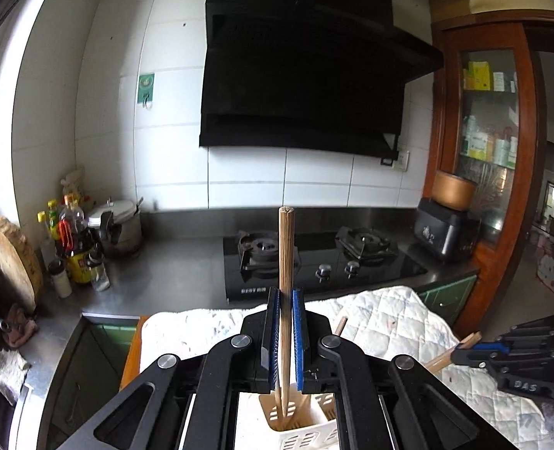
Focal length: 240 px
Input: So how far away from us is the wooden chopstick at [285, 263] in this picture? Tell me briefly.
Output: The range from the camera to the wooden chopstick at [285, 263] is 0.119 meters.
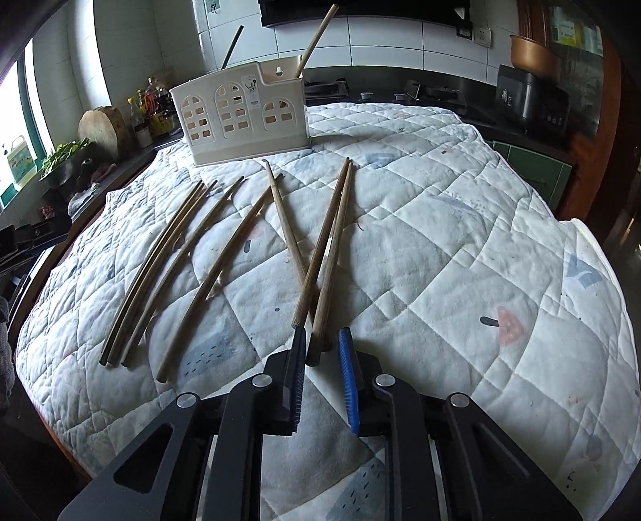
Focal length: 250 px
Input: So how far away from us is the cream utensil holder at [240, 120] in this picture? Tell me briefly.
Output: The range from the camera to the cream utensil holder at [240, 120] is 0.284 meters.
